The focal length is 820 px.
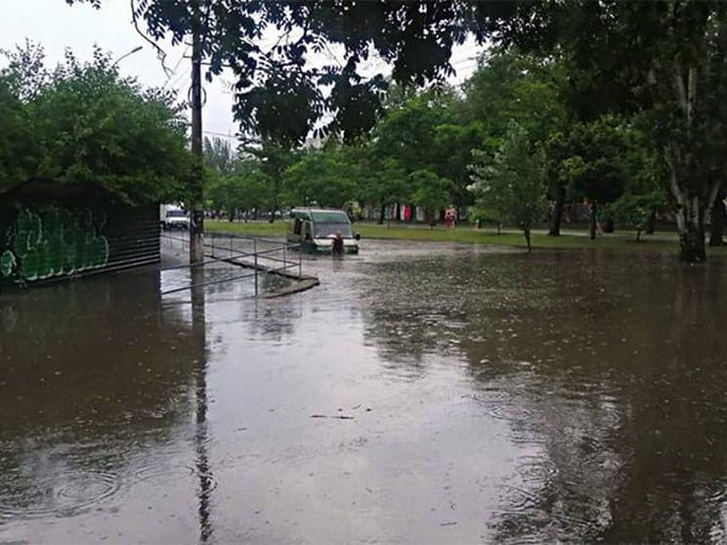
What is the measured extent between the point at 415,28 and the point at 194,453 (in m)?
3.75

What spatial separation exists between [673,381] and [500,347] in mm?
2800

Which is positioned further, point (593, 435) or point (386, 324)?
point (386, 324)

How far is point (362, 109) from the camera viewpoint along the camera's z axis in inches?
185

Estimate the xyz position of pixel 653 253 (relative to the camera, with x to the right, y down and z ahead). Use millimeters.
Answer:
(11905, -787, 33185)

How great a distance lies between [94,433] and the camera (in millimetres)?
7179

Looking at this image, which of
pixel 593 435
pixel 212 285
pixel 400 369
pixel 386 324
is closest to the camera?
pixel 593 435

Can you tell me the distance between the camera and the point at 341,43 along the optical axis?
457 centimetres

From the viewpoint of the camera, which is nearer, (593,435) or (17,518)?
(17,518)

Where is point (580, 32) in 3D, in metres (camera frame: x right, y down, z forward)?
(1.55, -1.71, 5.79)

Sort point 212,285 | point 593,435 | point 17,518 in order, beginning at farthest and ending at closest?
point 212,285
point 593,435
point 17,518

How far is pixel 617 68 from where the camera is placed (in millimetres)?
6162

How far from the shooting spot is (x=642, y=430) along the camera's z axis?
23.2ft

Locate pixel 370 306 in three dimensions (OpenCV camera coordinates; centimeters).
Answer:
(14, 68, 1630)

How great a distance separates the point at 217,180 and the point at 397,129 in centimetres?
2326

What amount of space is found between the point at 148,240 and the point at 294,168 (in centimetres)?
4284

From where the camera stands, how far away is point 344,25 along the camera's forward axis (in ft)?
14.7

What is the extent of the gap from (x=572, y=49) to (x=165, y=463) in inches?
173

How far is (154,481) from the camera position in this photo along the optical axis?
19.3 feet

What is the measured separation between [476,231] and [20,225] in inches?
1611

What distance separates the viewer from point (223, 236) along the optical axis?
50783 millimetres

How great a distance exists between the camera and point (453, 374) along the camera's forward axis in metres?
9.60

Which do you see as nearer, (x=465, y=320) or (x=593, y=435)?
(x=593, y=435)
